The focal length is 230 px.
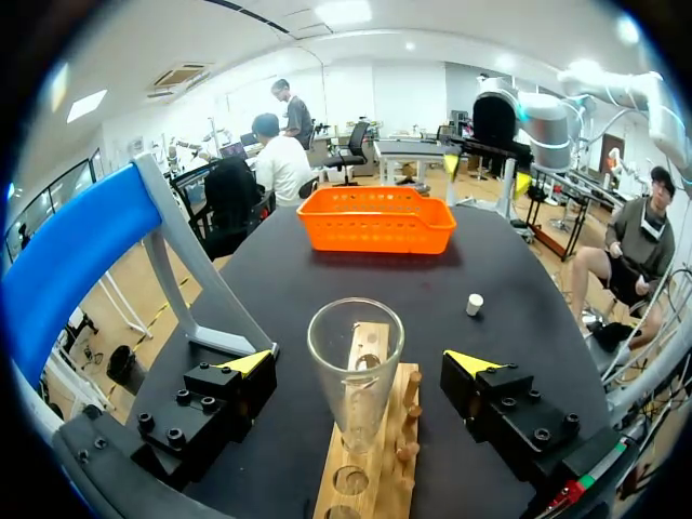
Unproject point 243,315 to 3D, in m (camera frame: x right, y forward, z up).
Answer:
(-0.126, 0.231, -0.050)

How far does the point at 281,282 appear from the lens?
0.393 metres

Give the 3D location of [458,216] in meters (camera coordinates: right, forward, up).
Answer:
(0.275, 0.563, 0.145)

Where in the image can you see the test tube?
(356, 395)

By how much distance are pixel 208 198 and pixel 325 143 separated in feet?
9.232

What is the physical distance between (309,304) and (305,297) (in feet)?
0.058

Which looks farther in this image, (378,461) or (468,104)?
(468,104)

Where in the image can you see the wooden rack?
[373, 476]

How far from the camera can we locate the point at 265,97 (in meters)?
3.947

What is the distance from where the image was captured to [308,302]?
1.149ft

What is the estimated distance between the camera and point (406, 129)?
4170 mm

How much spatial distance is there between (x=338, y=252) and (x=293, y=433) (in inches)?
13.27

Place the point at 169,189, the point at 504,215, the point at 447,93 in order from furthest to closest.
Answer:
the point at 447,93 > the point at 504,215 > the point at 169,189

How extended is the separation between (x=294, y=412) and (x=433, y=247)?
0.354m

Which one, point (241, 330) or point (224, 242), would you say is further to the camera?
point (224, 242)

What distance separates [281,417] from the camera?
206mm

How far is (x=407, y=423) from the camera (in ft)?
0.515

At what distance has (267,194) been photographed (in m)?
1.244

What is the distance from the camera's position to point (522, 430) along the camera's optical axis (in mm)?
38
